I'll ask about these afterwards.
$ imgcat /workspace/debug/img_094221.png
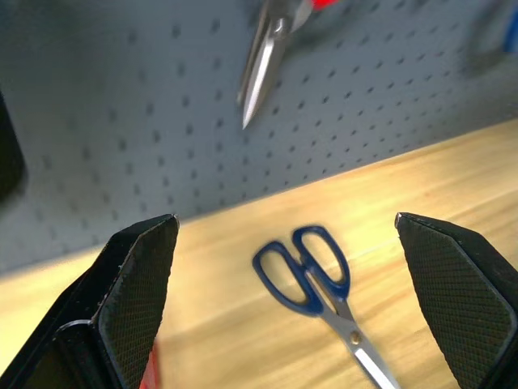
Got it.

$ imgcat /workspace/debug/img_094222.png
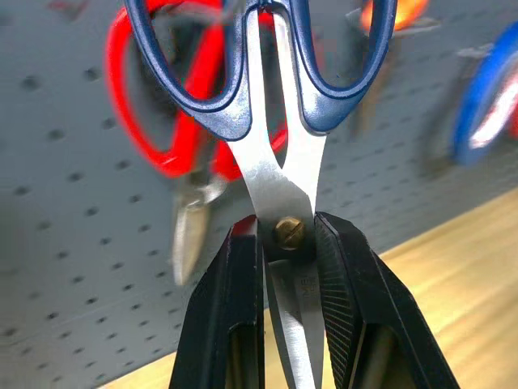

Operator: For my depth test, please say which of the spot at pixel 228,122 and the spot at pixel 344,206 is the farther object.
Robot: spot at pixel 344,206
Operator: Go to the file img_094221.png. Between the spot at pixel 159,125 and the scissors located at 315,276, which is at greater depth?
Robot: scissors located at 315,276
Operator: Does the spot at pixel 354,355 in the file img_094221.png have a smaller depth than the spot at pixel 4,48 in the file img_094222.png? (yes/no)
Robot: No.
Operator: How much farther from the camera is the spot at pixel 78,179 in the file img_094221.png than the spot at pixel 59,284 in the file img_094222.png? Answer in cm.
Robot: 3.6
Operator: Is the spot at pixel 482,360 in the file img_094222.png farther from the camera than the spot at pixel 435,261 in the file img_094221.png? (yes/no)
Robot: Yes.
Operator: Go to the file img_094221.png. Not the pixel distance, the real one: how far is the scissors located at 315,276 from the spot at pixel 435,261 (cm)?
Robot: 20.7
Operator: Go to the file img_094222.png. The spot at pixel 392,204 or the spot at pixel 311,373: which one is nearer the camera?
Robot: spot at pixel 311,373
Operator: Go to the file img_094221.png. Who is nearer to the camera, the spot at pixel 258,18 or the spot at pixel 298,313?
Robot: spot at pixel 258,18
